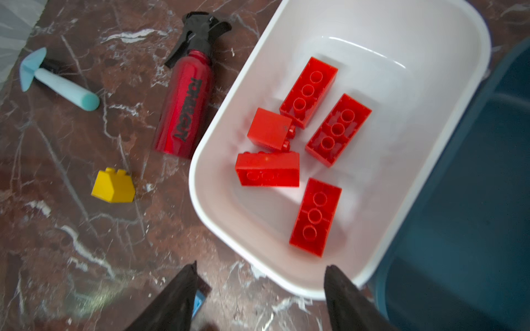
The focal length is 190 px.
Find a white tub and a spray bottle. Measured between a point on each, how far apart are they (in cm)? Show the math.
White tub: at (402, 171), depth ≈ 15.1 cm
Spray bottle: at (186, 114), depth ≈ 20.3 cm
Difference across the image ≈ 20.2 cm
Depth difference = 20.3 - 15.1 = 5.2 cm
Total distance = √(difference across the image² + depth difference²) = √(20.2² + 5.2²) = 20.9 cm
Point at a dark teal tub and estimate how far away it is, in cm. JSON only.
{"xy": [472, 200], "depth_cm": 17.2}
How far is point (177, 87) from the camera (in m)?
0.204
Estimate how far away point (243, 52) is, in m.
0.246
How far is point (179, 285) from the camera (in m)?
0.076
